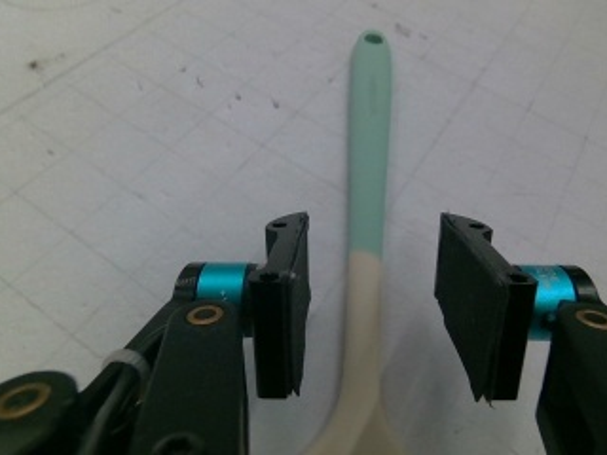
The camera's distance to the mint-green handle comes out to 16.2 cm.
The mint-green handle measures 1.4 cm across.
